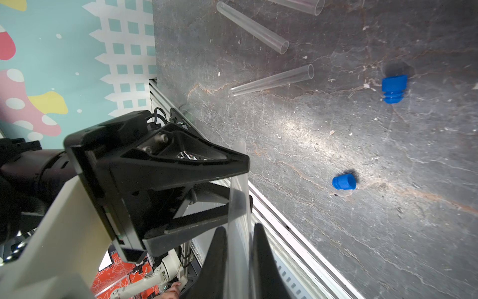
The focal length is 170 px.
Question: Calculate the distance from the bare tube at (277, 42) to the blue stopper at (394, 84). In centimetres, please. Format: JSON
Answer: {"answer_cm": 13.2}

Question: Tell me which of the bare tube at (277, 42) and the blue stopper at (394, 84) is more distant from the lens. Format: JSON
Answer: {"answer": "bare tube"}

Question: Longest visible extent of the blue stopper at (394, 84), in centimetres? Format: JSON
Answer: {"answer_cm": 2.1}

